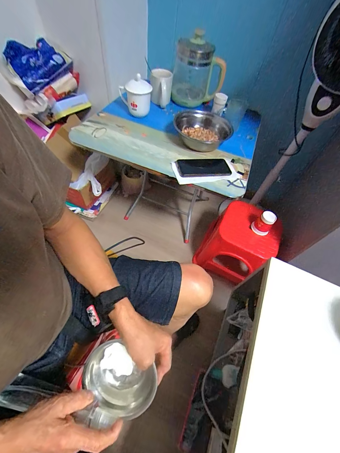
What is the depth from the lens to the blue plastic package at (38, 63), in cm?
70.7
